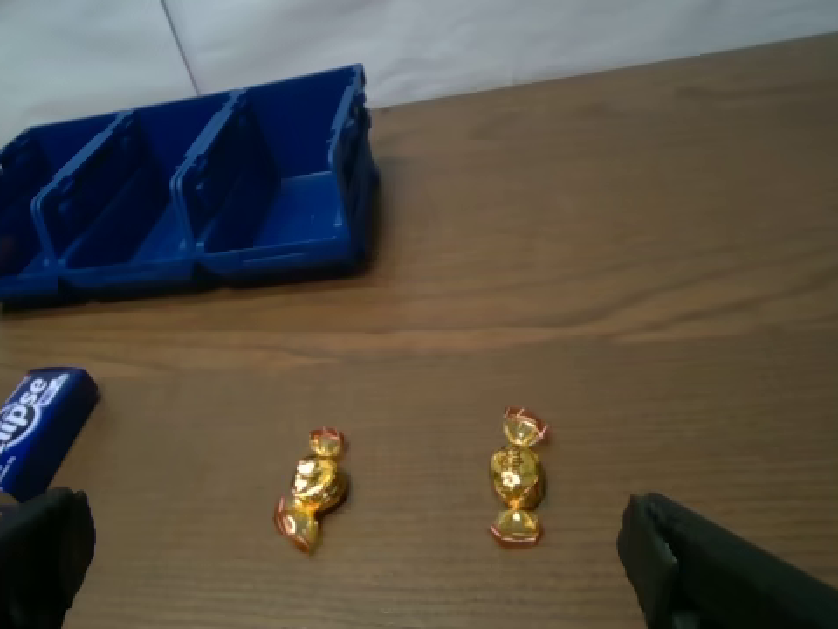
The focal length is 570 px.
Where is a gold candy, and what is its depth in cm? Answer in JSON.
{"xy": [320, 481], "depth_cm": 24.2}
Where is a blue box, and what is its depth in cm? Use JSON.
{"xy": [21, 446], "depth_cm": 28.0}
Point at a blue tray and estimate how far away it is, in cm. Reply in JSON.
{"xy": [212, 186], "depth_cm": 37.0}
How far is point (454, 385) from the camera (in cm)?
28.2
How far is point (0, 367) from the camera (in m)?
0.376
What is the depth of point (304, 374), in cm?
31.0
